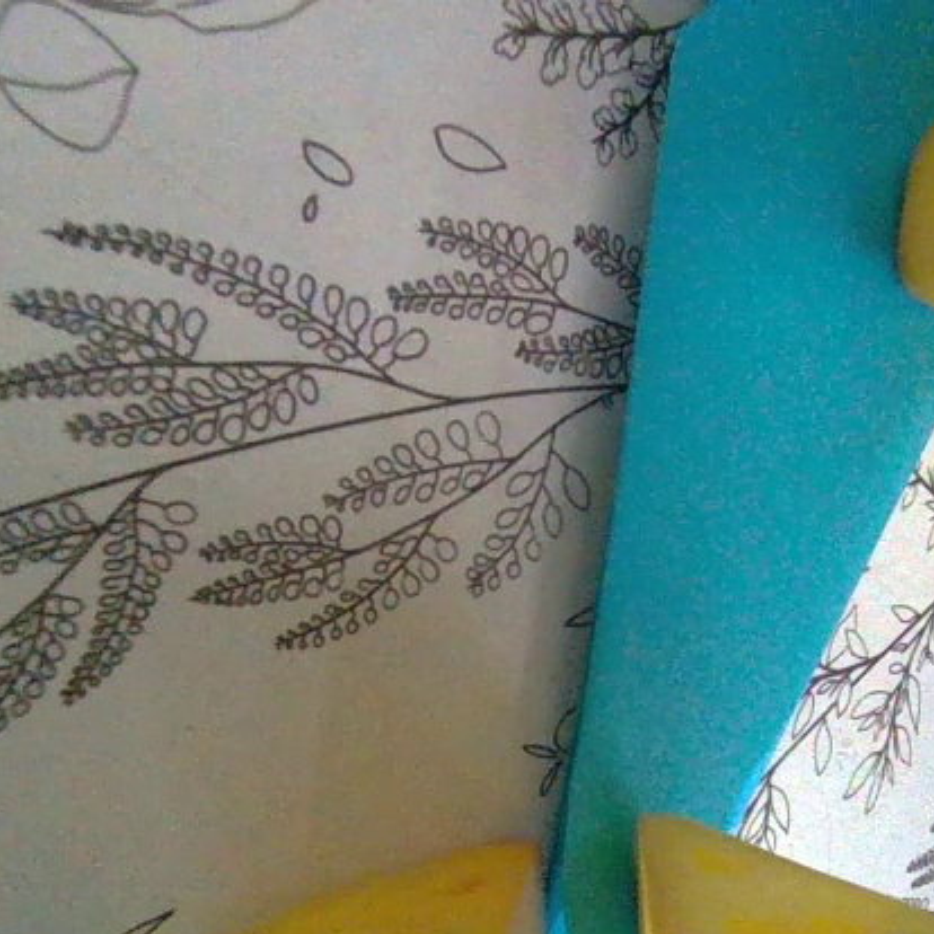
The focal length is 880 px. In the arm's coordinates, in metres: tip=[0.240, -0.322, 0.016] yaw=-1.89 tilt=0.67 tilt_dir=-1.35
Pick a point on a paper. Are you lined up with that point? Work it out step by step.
Paper: pixel (763, 452)
Spot straight below the gripper: (584, 864)
Error right in the picture ≈ 0.020 m
Error up in the picture ≈ 0.044 m
Picture right, in the arm's axes = (cos(yaw), sin(yaw)) = (cos(-1.89), sin(-1.89)) = (-0.314, -0.949)
Picture up, in the arm's axes = (-sin(yaw), cos(yaw)) = (0.949, -0.314)
Move = error right · picture right + error up · picture up = 0.020 · (-0.314, -0.949) + 0.044 · (0.949, -0.314) = (0.035, -0.033) m
Target = tip + move = (0.240, -0.322) + (0.035, -0.033) = (0.275, -0.355) m
Length of the move = √(0.035² + (-0.033)²) = 0.048 m
Lined up (within 0.02 m)? 0.048 ≥ 0.02, so no
